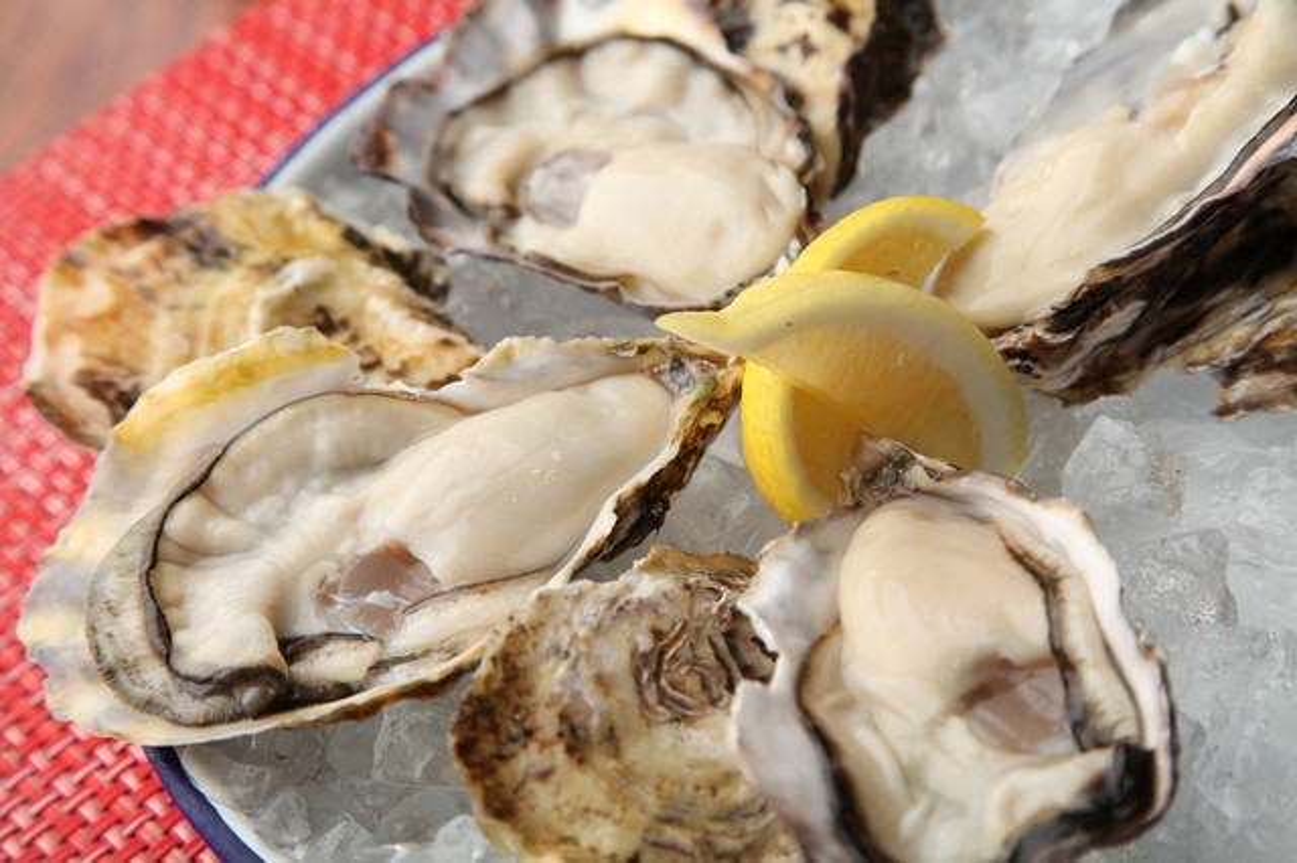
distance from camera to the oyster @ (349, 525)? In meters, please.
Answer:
0.339 m
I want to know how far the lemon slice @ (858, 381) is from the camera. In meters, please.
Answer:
0.326 m
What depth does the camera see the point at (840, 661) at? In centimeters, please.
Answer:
29.6 cm
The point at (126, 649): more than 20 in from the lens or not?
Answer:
no
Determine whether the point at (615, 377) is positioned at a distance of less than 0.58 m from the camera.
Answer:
yes
